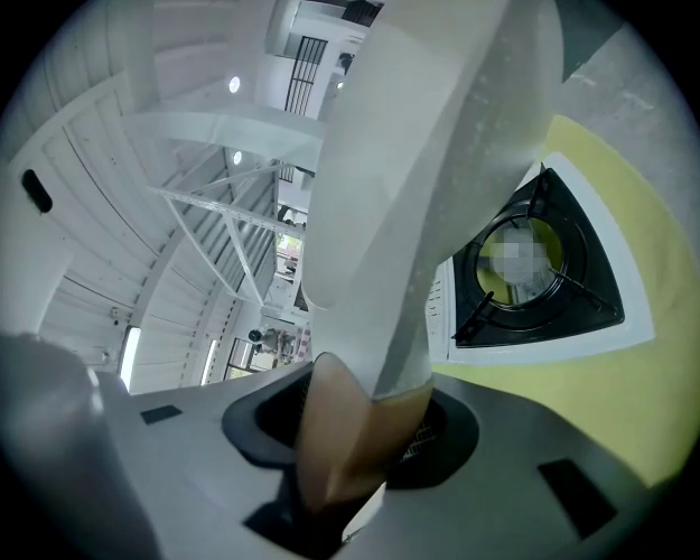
What distance separates the surface at 498,229 from the camera? Measure in centimetres.

Approx. 21.1 centimetres.

What depth would a depth sensor at the camera report for the surface at 464,263? Measure in centimetres.

Approx. 26.4 centimetres.

Depth to the surface at 230,285, please. Measure in centimetres.

Approx. 189.6 centimetres.

From this vantage point, how far off is the surface at 229,217? Measure in centimetres.

Approx. 71.6 centimetres.

So which is further, the surface at 197,234 or the surface at 477,296?

The surface at 197,234.

Would you say the surface at 283,159 lies more than 200 centimetres from where the camera is? Write 1 for yes and 0 for no.

0

